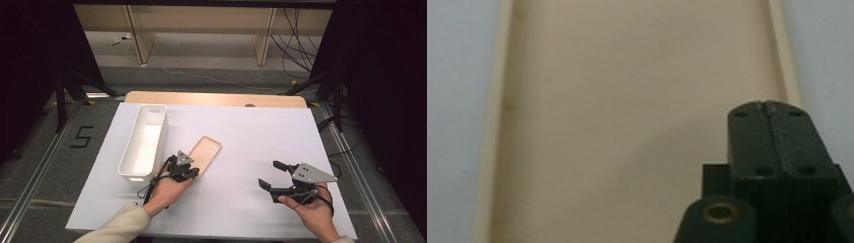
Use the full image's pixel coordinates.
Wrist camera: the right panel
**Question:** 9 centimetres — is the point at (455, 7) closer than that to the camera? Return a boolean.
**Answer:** False

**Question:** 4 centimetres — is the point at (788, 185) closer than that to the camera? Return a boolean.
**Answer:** False

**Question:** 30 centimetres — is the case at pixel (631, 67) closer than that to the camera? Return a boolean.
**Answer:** True

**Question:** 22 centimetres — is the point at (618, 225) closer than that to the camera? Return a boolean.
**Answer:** True

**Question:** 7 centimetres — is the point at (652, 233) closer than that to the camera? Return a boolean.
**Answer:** False

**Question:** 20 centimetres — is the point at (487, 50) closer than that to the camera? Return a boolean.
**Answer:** True

